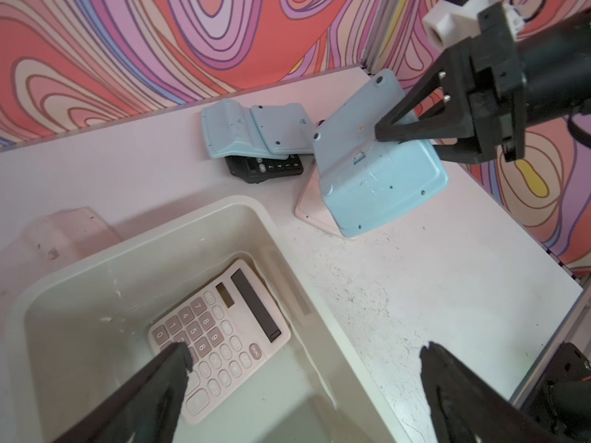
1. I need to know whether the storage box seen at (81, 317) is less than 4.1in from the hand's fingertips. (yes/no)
no
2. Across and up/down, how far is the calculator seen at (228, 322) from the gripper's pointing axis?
left by 3.6in, down by 6.3in
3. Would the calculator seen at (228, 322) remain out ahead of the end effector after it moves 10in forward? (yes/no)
no
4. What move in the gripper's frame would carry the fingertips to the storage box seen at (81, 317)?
left by 8.4in, down by 3.9in, forward by 4.3in
